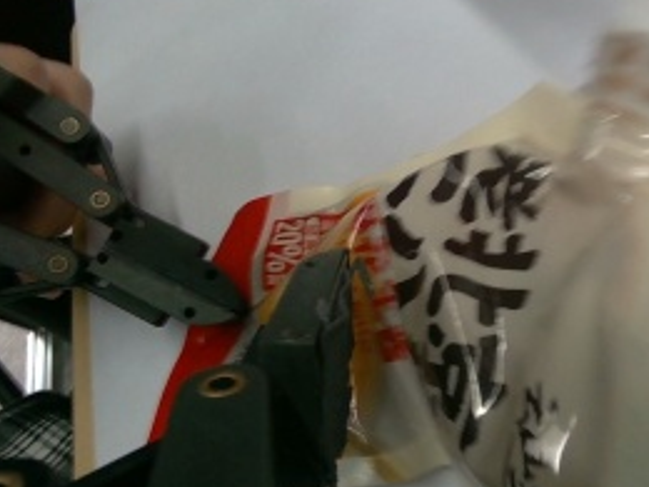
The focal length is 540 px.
Can you see whether the spot at pixel (175, 173) or the spot at pixel (440, 8) is farther from the camera? Reply in plain English. Answer: Looking at the spot at pixel (175, 173) and the spot at pixel (440, 8), the one further back is the spot at pixel (175, 173).
What's the distance between the spot at pixel (293, 335) and the spot at pixel (215, 218), in cm? A rough figure will do. Reply in plain English. Answer: The 3D distance between the spot at pixel (293, 335) and the spot at pixel (215, 218) comes to 13 cm.
What is the distance between the camera and the spot at pixel (88, 465), in cm? A rough figure will do. Reply in plain English. Answer: The depth of the spot at pixel (88, 465) is 18 cm.
Does the spot at pixel (215, 81) lie farther from the camera than the spot at pixel (398, 375)? Answer: yes
